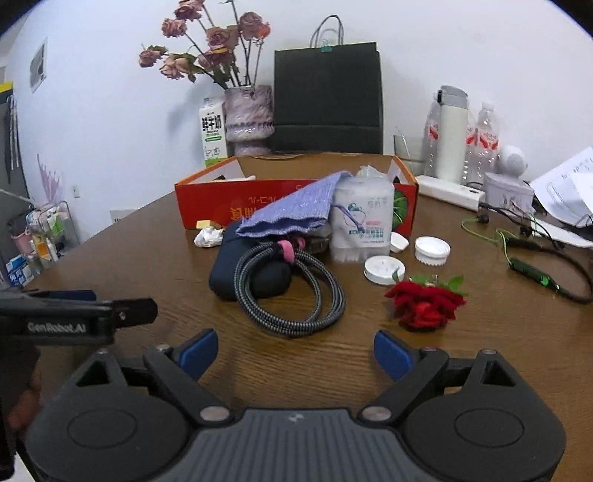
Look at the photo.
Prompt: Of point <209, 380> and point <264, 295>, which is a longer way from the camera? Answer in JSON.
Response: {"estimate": "point <264, 295>"}

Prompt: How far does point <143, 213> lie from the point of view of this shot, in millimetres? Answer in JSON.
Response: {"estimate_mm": 490}

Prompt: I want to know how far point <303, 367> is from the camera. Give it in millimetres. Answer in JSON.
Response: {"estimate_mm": 173}

